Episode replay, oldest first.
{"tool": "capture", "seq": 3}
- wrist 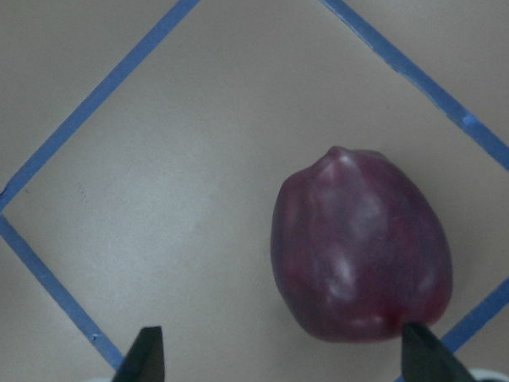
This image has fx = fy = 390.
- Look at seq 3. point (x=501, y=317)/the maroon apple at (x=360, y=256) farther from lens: Point (x=501, y=317)
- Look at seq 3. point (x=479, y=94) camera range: 214mm
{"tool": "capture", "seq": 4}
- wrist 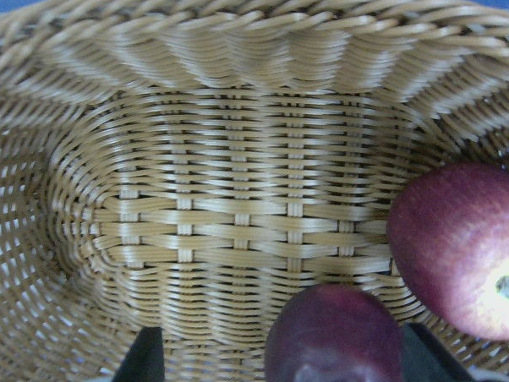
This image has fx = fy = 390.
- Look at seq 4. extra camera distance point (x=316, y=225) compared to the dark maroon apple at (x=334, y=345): 45mm
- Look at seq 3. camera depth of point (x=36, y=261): 243mm
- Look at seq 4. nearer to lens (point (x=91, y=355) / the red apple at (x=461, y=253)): The red apple at (x=461, y=253)
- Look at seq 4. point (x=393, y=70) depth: 181mm
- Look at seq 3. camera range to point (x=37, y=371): 239mm
